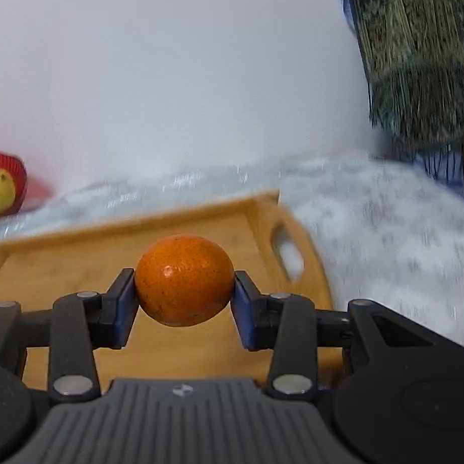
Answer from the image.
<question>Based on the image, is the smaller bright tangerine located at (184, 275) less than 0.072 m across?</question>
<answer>yes</answer>
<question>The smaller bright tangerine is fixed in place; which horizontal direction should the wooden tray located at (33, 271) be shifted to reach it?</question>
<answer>right</answer>
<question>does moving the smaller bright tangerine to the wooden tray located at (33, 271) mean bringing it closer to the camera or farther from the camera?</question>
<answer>farther</answer>
